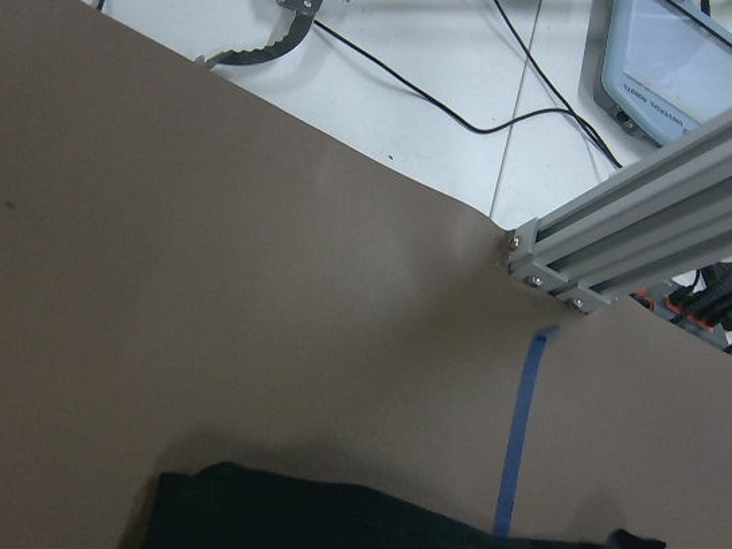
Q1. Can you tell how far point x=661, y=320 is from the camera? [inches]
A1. Approx. 16.8in.

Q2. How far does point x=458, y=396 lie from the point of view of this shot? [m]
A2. Approx. 0.340m.

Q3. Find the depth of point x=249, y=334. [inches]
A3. Approx. 11.9in.

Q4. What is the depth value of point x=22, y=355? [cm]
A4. Approx. 25.9cm.

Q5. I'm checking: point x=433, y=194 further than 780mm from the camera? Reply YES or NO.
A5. NO.

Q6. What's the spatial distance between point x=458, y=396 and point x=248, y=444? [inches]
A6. Approx. 4.6in.

